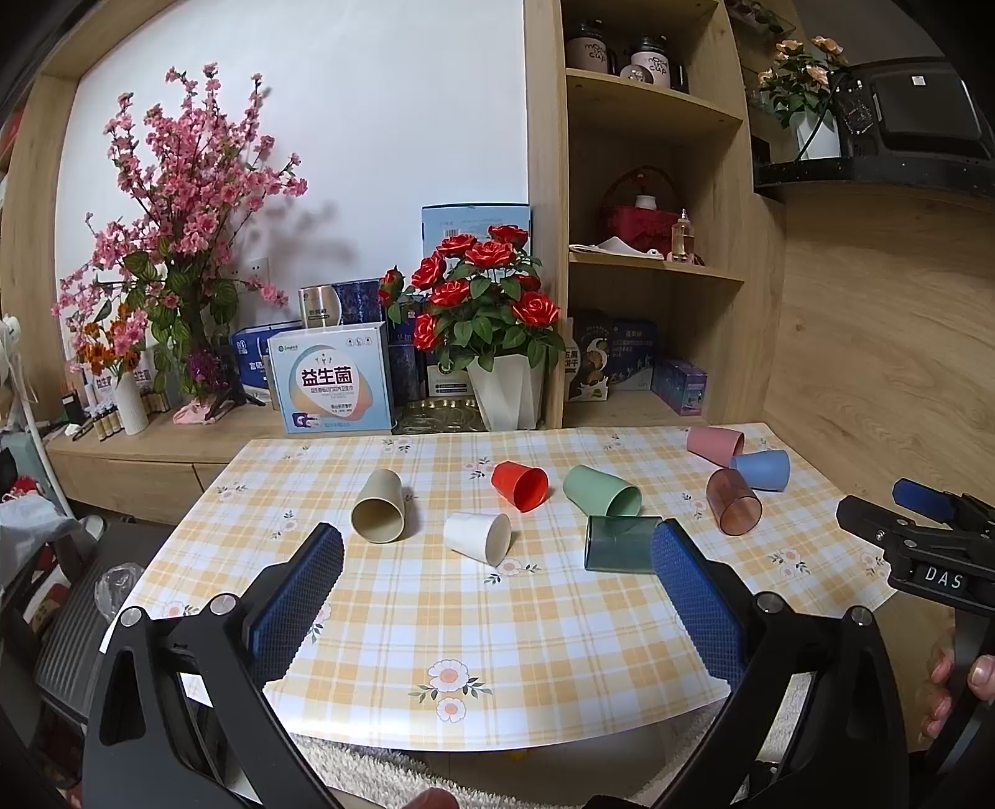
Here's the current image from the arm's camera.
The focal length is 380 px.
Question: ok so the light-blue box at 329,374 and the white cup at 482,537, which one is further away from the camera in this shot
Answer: the light-blue box

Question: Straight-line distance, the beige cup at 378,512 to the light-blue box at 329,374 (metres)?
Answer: 0.412 metres

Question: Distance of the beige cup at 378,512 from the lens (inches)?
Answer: 19.8 inches

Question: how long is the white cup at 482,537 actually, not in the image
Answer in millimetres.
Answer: 82 millimetres

